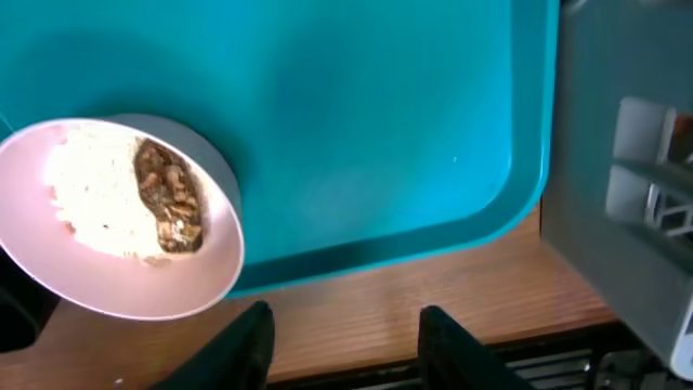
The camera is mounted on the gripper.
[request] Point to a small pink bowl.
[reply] (77, 277)
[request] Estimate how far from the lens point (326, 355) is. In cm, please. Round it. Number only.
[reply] 30
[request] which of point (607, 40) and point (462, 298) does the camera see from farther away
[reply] point (462, 298)
